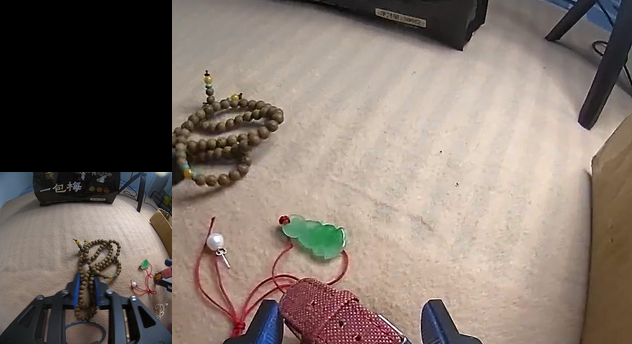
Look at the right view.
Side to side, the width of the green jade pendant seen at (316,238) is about 1.6 cm.
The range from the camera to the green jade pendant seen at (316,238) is 15.9 cm.
